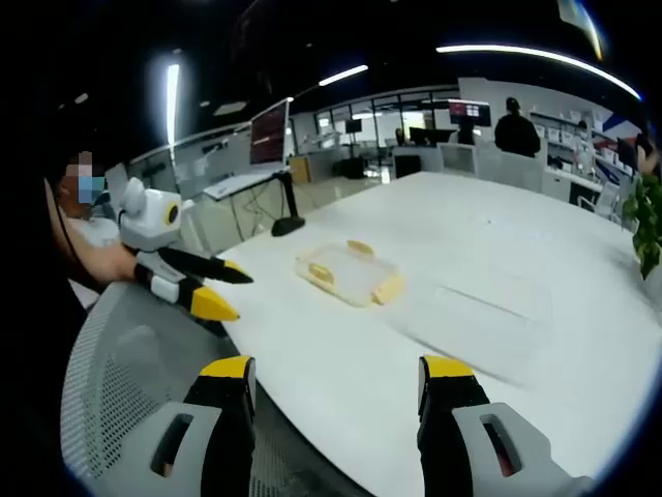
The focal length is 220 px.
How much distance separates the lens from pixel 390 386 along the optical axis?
7.47 inches

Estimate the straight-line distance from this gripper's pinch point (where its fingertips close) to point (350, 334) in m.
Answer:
0.141

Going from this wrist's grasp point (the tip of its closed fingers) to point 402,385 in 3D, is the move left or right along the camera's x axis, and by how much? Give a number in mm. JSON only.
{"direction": "right", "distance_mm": 59}

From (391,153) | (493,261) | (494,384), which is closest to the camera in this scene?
(494,384)

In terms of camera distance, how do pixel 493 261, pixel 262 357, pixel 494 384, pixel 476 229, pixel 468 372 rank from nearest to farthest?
pixel 468 372, pixel 494 384, pixel 262 357, pixel 493 261, pixel 476 229

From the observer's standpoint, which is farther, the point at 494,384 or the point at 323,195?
the point at 323,195

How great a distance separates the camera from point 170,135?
3.488 m

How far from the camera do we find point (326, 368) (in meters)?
0.222

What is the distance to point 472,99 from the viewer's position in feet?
10.225

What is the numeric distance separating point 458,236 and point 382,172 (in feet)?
14.949

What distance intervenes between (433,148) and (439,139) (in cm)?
75.1

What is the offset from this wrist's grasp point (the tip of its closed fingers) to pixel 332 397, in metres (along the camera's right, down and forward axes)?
(-0.013, 0.089, 0.061)

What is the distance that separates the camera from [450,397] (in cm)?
6.2

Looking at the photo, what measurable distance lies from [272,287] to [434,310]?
26.6 centimetres

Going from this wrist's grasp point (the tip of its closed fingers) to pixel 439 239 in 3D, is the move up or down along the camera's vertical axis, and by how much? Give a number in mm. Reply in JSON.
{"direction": "up", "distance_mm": 88}

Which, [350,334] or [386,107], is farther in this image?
[386,107]

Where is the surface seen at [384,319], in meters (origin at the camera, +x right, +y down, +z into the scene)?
(0.065, 0.085, 0.274)

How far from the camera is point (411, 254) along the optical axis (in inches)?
15.73

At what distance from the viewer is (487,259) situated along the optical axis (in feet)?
1.124

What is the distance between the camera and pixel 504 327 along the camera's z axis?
211 millimetres

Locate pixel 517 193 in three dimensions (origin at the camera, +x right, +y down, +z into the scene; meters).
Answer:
(0.812, -0.274, 0.690)

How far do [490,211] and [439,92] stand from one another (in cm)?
509.5

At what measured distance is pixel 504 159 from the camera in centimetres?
97.5

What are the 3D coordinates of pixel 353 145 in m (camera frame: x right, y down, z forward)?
(0.434, -2.530, 4.614)

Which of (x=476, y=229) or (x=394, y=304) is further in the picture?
(x=476, y=229)

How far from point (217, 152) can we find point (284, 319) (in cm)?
543.4

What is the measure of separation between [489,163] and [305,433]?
1568 millimetres
